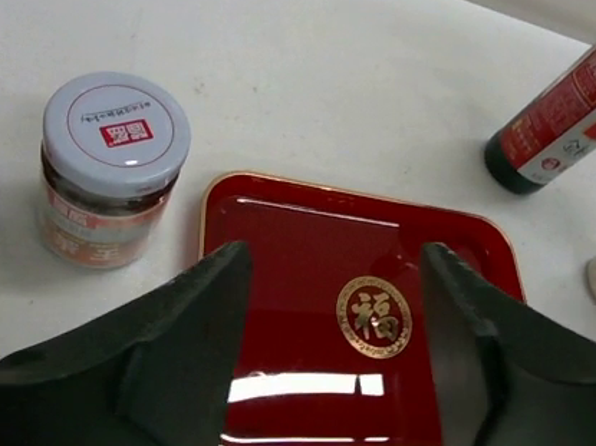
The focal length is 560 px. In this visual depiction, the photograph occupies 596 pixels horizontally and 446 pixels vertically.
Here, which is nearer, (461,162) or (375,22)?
(461,162)

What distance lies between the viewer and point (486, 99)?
0.534 metres

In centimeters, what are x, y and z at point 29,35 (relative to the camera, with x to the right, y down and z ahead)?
(-17.2, -12.1, 36.9)

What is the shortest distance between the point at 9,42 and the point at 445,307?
356 millimetres

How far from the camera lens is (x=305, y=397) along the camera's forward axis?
32.4cm

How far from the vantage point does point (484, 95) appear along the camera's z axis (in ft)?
1.758

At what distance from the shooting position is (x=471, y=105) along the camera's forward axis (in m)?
0.519

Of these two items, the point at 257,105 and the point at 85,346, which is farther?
the point at 257,105

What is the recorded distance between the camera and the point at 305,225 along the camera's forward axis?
0.378 m

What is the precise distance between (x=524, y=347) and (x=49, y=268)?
28.2cm

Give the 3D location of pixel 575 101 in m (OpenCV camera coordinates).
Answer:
(0.207, -0.091, 0.396)

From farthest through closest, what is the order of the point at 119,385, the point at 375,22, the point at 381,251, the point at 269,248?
the point at 375,22 → the point at 381,251 → the point at 269,248 → the point at 119,385

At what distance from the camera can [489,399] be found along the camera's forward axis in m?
0.070

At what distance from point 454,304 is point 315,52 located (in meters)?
0.404

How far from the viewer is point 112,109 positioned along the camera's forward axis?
10.02 inches

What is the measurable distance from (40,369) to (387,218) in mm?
347

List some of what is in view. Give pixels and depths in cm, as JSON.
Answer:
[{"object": "white-lidded jar", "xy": [111, 171], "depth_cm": 24.1}]

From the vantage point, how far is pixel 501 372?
0.220 feet
